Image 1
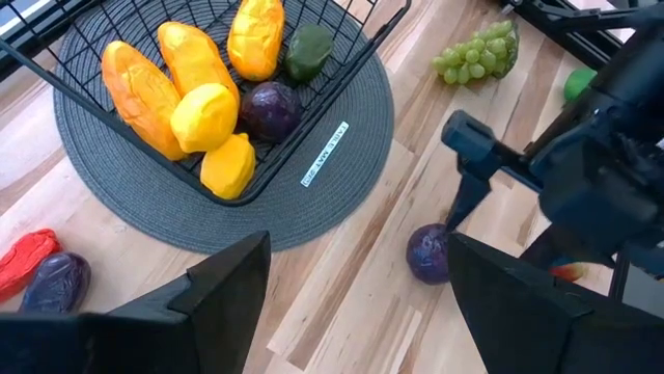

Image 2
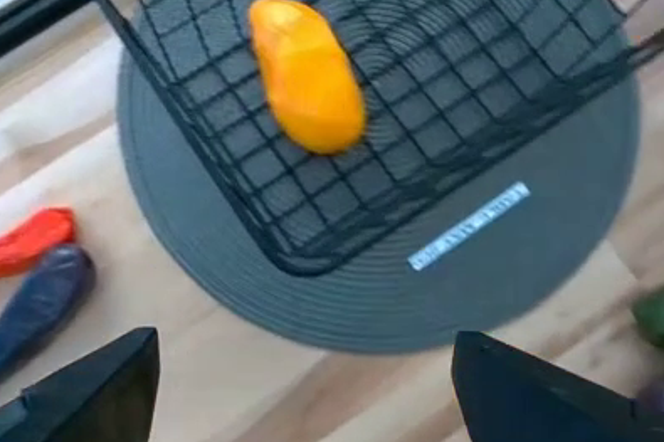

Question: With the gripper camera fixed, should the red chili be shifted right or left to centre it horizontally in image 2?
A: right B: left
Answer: A

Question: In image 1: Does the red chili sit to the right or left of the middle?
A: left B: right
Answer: A

